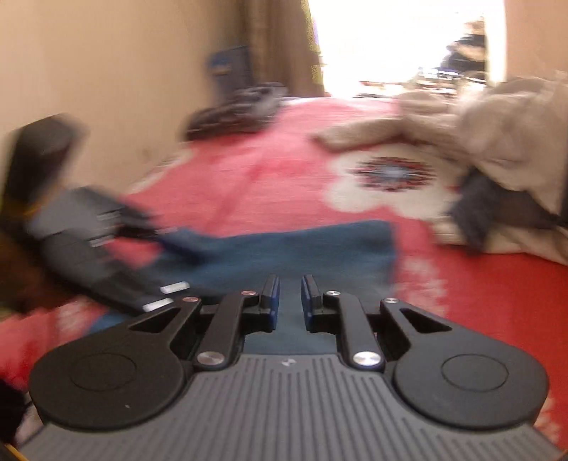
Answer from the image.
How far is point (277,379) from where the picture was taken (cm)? Approx. 5.1 cm.
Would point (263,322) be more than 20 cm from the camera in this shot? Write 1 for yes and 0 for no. 0
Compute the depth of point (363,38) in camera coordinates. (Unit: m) Approx. 1.854 m.
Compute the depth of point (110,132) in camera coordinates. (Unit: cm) Approx. 90.5 cm.
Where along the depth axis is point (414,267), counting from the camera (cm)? Approx. 22.3 cm.
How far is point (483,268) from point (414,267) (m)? Approx. 0.075 m.
